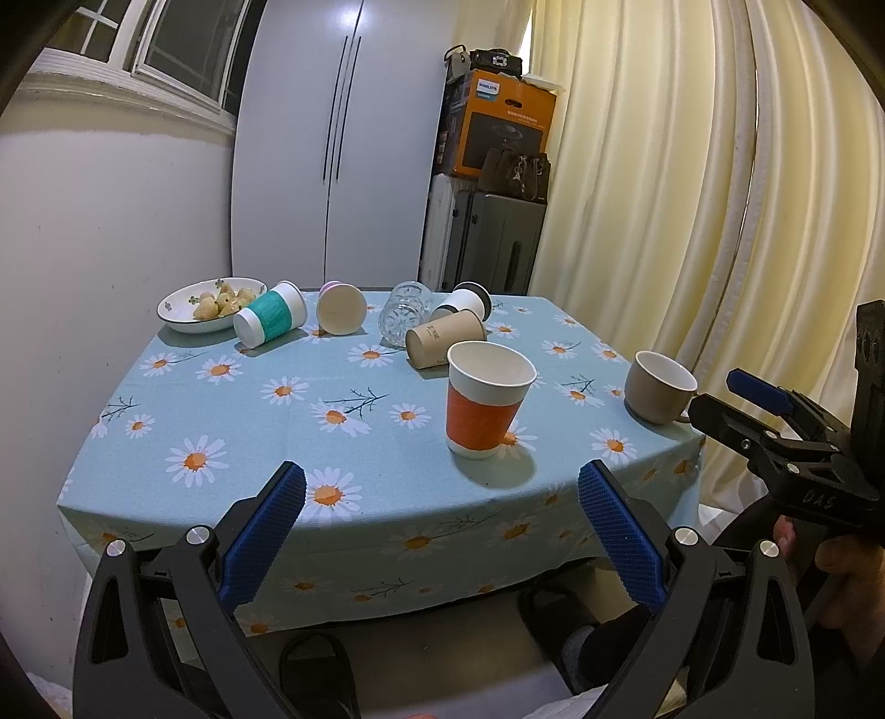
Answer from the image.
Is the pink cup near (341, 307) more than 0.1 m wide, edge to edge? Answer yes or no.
No.
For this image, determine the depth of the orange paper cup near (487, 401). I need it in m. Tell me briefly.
Estimated at 0.270 m.
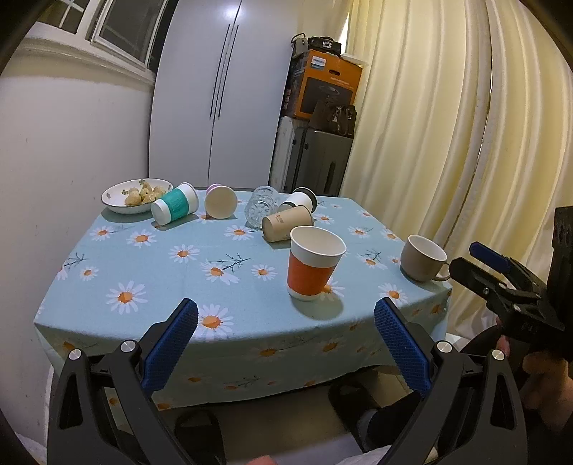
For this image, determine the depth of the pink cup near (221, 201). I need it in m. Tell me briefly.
Estimated at 0.474 m.
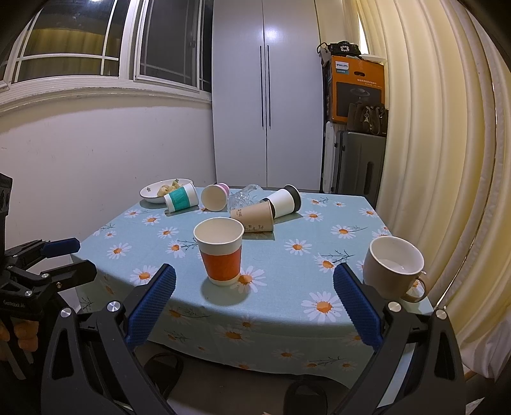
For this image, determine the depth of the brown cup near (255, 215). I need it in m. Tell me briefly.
Estimated at 0.412 m.
